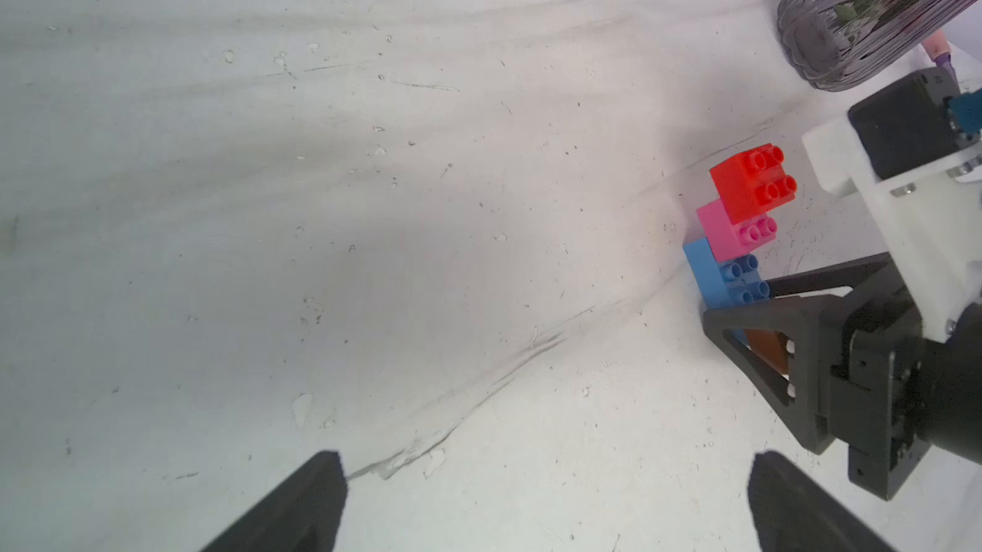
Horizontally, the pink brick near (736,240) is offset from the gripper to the right.
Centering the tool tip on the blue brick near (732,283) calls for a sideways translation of 10.5 cm right.
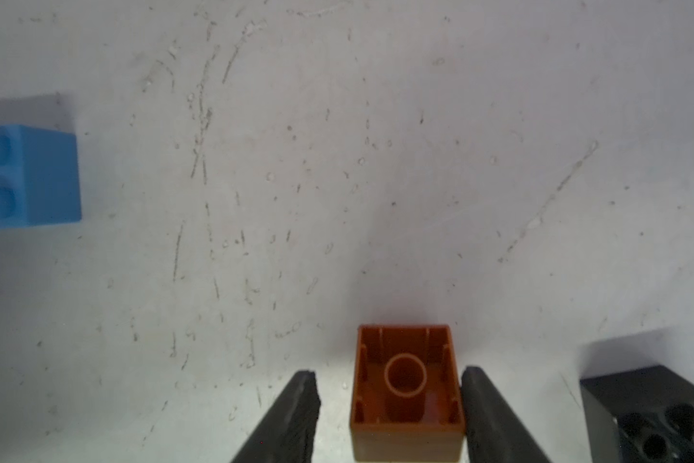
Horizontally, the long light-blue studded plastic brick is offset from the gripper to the left.
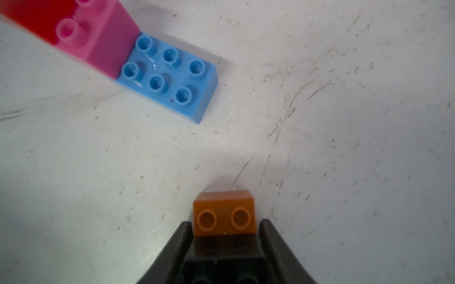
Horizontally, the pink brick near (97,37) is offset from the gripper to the left.
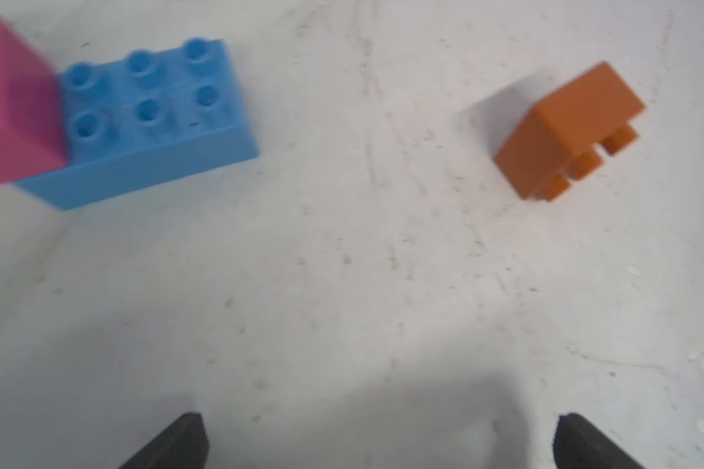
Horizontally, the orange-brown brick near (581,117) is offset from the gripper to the right.
